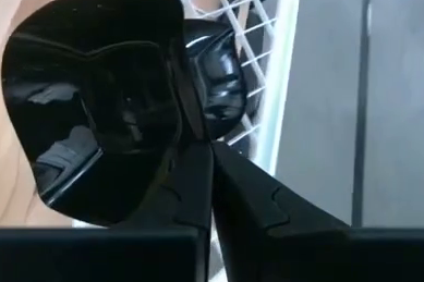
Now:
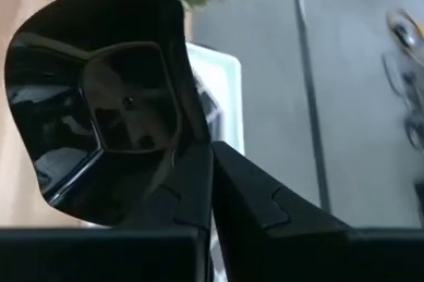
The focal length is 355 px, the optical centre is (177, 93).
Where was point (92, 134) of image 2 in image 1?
moved
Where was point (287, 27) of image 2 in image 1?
[349, 36]
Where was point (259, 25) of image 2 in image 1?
[320, 28]
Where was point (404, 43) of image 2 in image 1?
out of view
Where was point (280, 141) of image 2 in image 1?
[321, 146]
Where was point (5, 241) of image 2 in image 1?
on the gripper
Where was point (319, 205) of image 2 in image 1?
[350, 222]
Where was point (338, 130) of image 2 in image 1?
[385, 151]
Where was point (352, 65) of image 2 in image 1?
[413, 90]
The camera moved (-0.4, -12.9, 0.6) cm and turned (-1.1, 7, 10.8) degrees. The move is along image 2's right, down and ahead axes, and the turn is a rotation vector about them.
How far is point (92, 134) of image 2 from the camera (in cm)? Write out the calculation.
In image 1: it moved, so can't triangulate
Depth ≈ 14.5 cm
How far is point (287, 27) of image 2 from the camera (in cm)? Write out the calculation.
In image 1: (349, 36)
Lens distortion: small
Corrected for the turn = (349, 36) rotated by (1.1, -7, -10.8) degrees = (286, 6)
Shift in y = 6 − 27 = -21 px
Pixels from centre = 6 − 93 = -87 px
Depth = (focal length × move down − pixels from centre × move ahead) / shift = (355 × (-12.9) − (-87) × 0.6) / (-21) = (-4579.5 − (-52.2)) / (-21) = -4527.3 / (-21) = 215.6 cm
